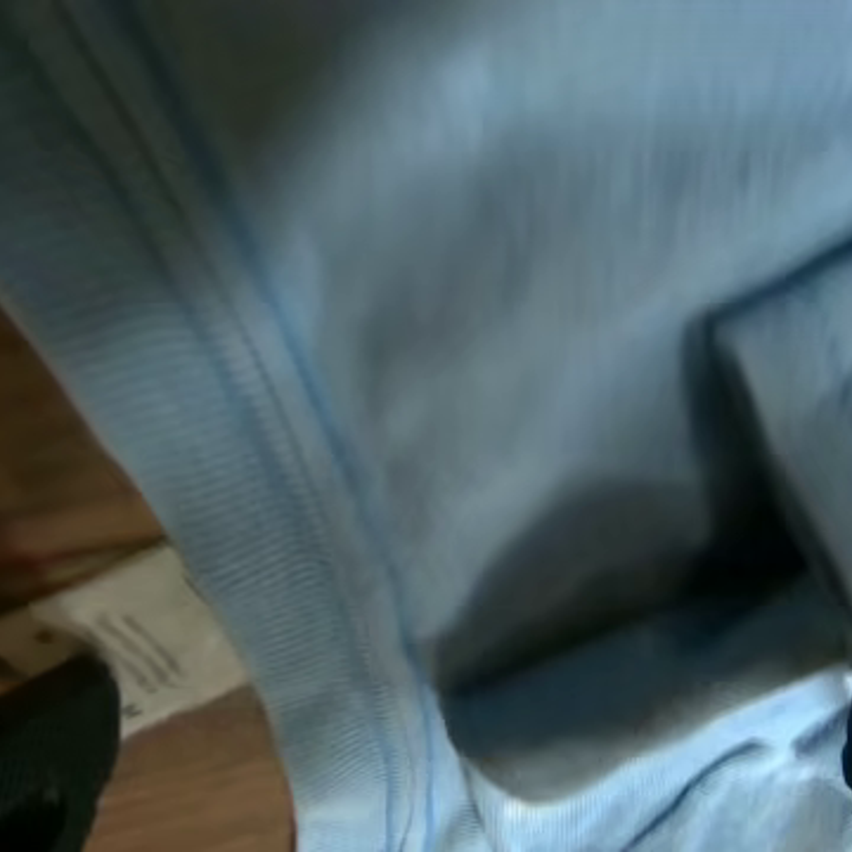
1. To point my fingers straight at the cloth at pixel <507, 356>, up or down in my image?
Up, in the camera frame.
